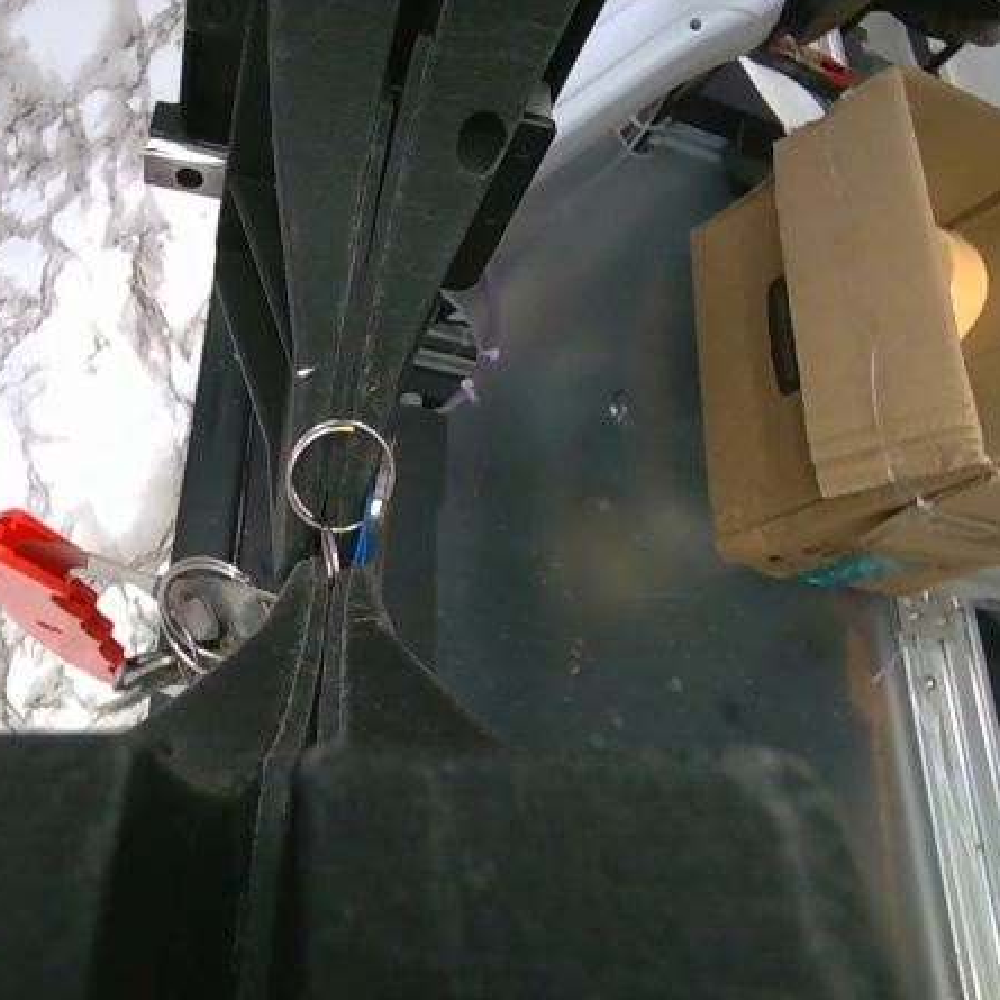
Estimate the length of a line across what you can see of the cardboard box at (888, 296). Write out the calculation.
Actual span ≈ 35.0 cm
Edges: (888, 73), (888, 589)
Apparent span = 589 - 73 = 516 px
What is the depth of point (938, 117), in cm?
58.1
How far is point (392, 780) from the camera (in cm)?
3.3
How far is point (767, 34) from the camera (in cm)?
43.3
